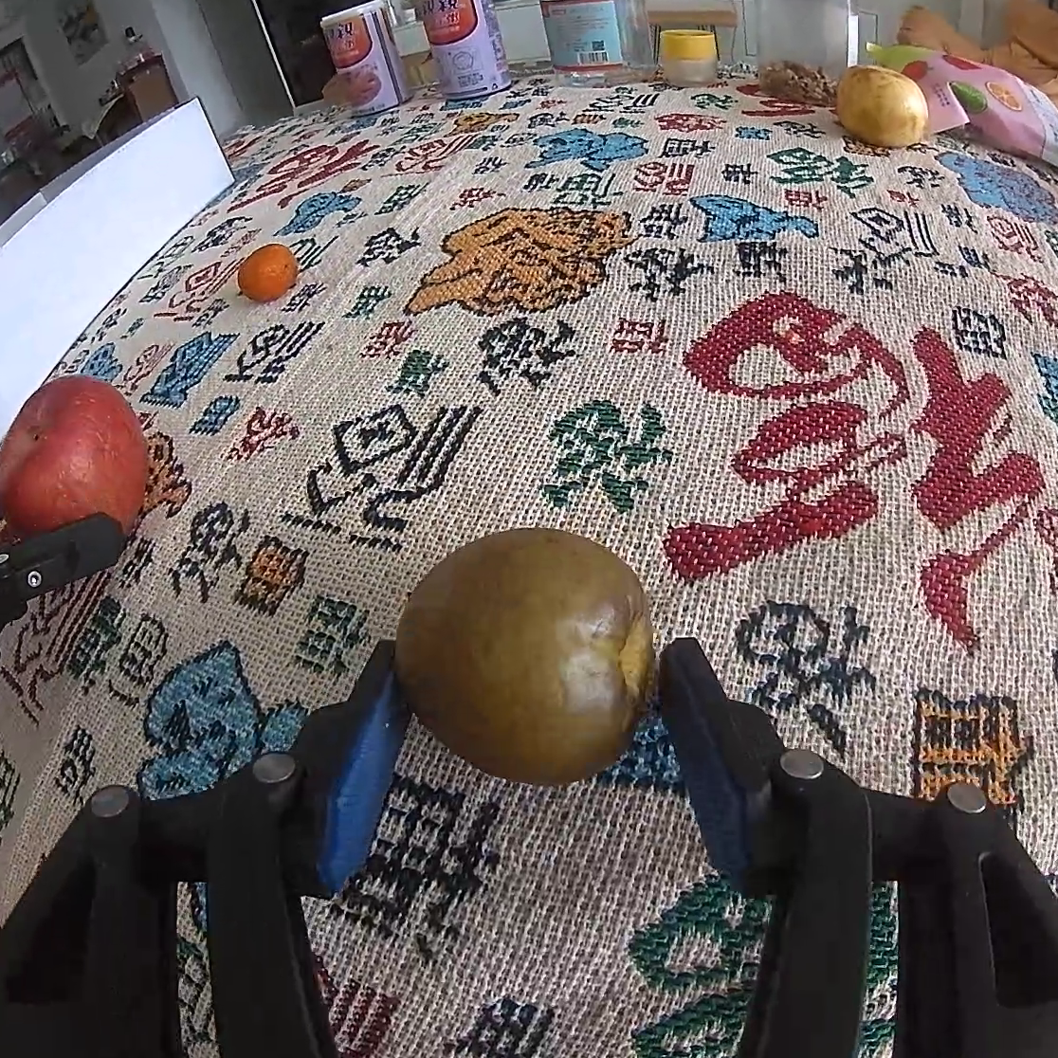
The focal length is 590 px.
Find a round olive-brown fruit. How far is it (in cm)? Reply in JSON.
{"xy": [522, 658], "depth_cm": 9.3}
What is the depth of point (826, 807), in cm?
6.3
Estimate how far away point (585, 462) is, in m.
0.166
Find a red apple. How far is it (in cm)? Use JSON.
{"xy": [75, 448], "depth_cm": 15.3}
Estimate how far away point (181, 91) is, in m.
2.780
